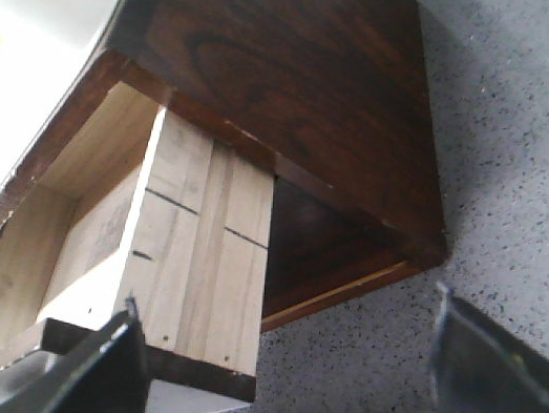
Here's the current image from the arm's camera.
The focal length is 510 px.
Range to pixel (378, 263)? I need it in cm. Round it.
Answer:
28
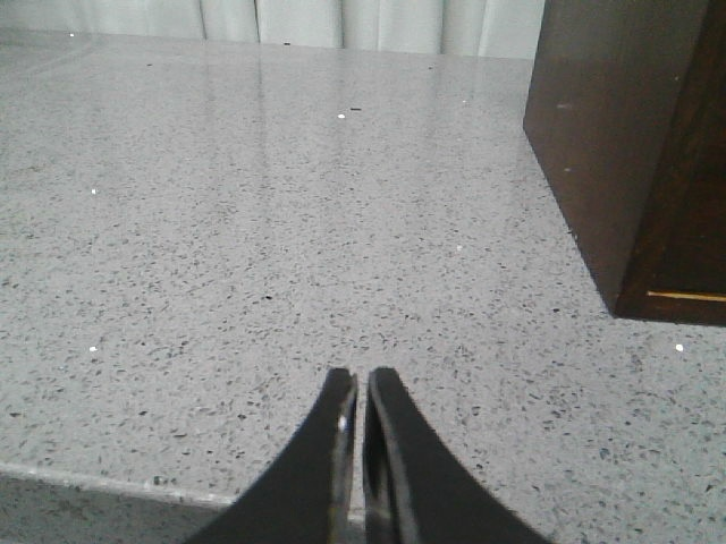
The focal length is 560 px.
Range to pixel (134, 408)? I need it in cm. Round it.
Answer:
19
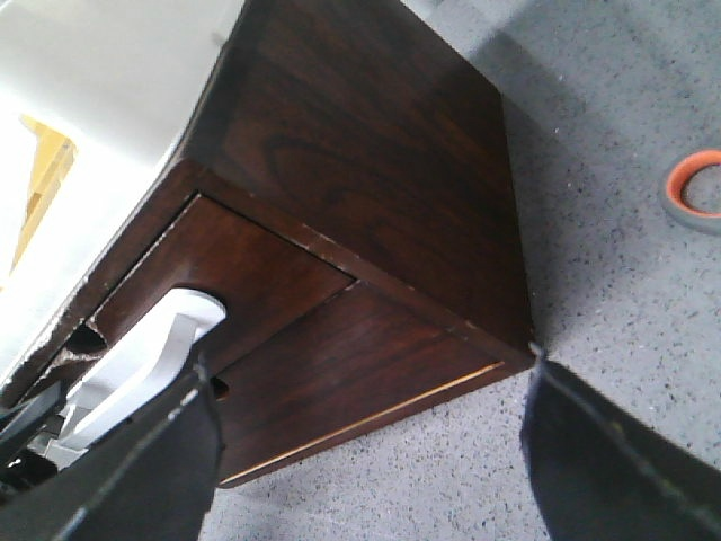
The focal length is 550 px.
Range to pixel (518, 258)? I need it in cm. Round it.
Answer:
32
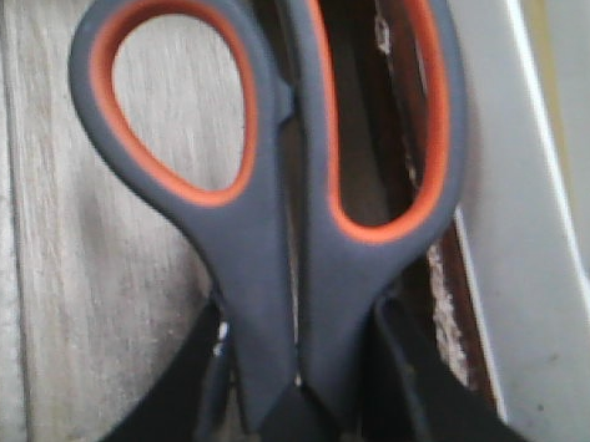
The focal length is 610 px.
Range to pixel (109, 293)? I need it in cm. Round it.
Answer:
17
